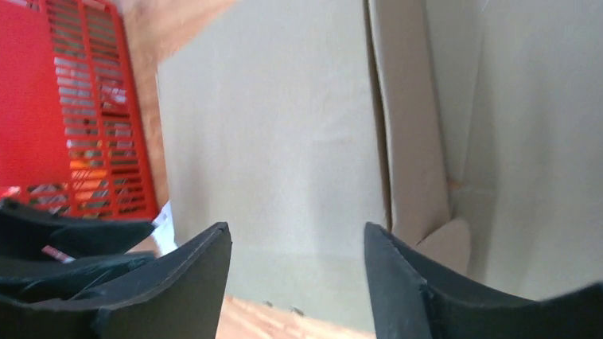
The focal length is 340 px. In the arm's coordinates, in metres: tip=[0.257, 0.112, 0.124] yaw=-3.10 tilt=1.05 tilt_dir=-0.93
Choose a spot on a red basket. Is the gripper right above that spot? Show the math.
Red basket: at (55, 143)
Going straight down, the gripper lands at: (354, 216)
Gap right in the picture: about -0.428 m
Gap up in the picture: about 0.057 m
Picture right, in the arm's axes = (cos(yaw), sin(yaw)) = (cos(-3.10), sin(-3.10)) = (-0.999, -0.042)
Picture up, in the arm's axes = (-sin(yaw), cos(yaw)) = (0.042, -0.999)
Move = gap right * picture right + gap up * picture up = -0.428 * (-0.999, -0.042) + 0.057 * (0.042, -0.999) = (0.430, -0.039) m
Goal = tip + move = (0.257, 0.112) + (0.430, -0.039) = (0.687, 0.073) m
Length of the move = sqrt(0.430^2 + (-0.039)^2) = 0.432 m
Lined up (within 0.02 m)? 0.432 >= 0.02, so no
